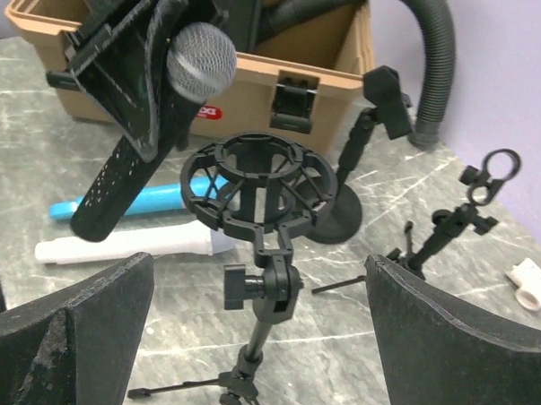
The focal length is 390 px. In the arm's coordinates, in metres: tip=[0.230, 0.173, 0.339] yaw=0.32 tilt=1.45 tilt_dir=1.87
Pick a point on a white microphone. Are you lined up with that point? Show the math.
White microphone: at (190, 237)
Going straight down, the gripper lands at: (249, 293)
Offset right in the image ≈ -0.052 m
Offset up in the image ≈ 0.171 m
Image right, in the arm's axes = (cos(yaw), sin(yaw)) = (cos(0.32), sin(0.32)) = (0.949, 0.315)
Image up, in the arm's axes = (-sin(yaw), cos(yaw)) = (-0.315, 0.949)
Move = offset right × image right + offset up × image up = -0.052 × (0.949, 0.315) + 0.171 × (-0.315, 0.949) = (-0.103, 0.146) m
Target = tip + move = (0.230, 0.173) + (-0.103, 0.146) = (0.127, 0.319) m
Distance to move = √((-0.103)² + 0.146²) = 0.179 m
Lined up (within 0.02 m)? 0.179 ≥ 0.02, so no
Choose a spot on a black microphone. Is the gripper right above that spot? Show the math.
Black microphone: at (200, 64)
Going straight down, the gripper lands at: (249, 293)
Offset right in the image ≈ -0.040 m
Offset up in the image ≈ 0.173 m
Image right, in the arm's axes = (cos(yaw), sin(yaw)) = (cos(0.32), sin(0.32)) = (0.949, 0.315)
Image up, in the arm's axes = (-sin(yaw), cos(yaw)) = (-0.315, 0.949)
Move = offset right × image right + offset up × image up = -0.040 × (0.949, 0.315) + 0.173 × (-0.315, 0.949) = (-0.092, 0.152) m
Target = tip + move = (0.230, 0.173) + (-0.092, 0.152) = (0.138, 0.325) m
Distance to move = √((-0.092)² + 0.152²) = 0.178 m
Lined up (within 0.02 m)? 0.178 ≥ 0.02, so no
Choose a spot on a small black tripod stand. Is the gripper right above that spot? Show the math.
Small black tripod stand: at (451, 221)
Going straight down, the gripper lands at: (249, 293)
Offset right in the image ≈ 0.205 m
Offset up in the image ≈ 0.133 m
Image right, in the arm's axes = (cos(yaw), sin(yaw)) = (cos(0.32), sin(0.32)) = (0.949, 0.315)
Image up, in the arm's axes = (-sin(yaw), cos(yaw)) = (-0.315, 0.949)
Move = offset right × image right + offset up × image up = 0.205 × (0.949, 0.315) + 0.133 × (-0.315, 0.949) = (0.153, 0.191) m
Target = tip + move = (0.230, 0.173) + (0.153, 0.191) = (0.383, 0.364) m
Distance to move = √(0.153² + 0.191²) = 0.245 m
Lined up (within 0.02 m)? 0.245 ≥ 0.02, so no
